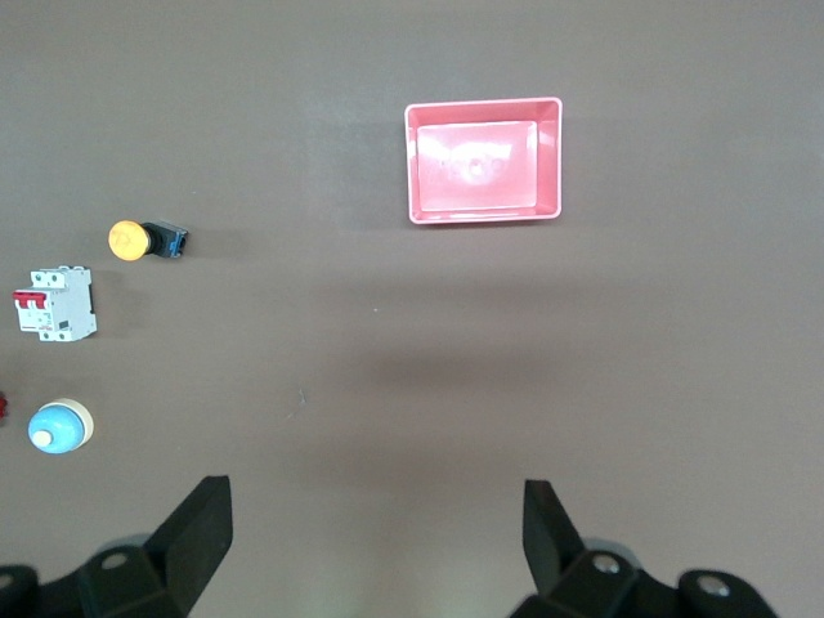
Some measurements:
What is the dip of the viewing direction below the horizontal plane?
78 degrees

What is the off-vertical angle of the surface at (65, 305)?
1 degree

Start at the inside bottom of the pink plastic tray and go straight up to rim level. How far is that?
6.5 centimetres

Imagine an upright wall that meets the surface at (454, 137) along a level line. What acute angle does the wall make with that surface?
86 degrees

